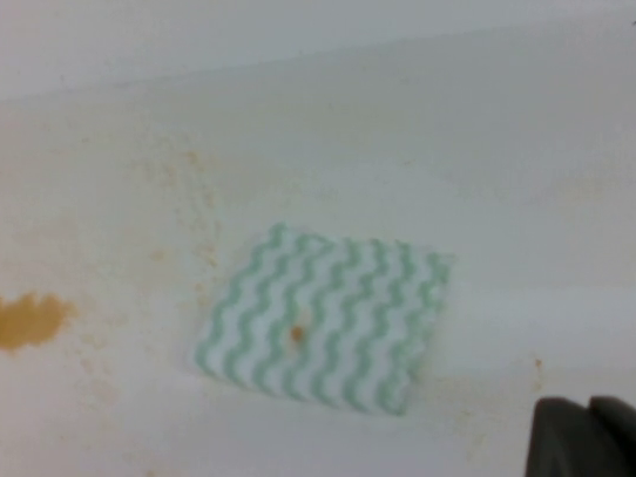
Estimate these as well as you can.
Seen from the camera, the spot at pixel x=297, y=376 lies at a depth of 31.6 cm.
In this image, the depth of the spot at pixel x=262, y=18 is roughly 53.4 cm.
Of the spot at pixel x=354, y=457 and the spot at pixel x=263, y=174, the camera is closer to the spot at pixel x=354, y=457.
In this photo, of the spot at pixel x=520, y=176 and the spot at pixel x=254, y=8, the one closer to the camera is the spot at pixel x=520, y=176.
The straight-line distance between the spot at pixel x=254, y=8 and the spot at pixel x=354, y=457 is 36.2 cm.
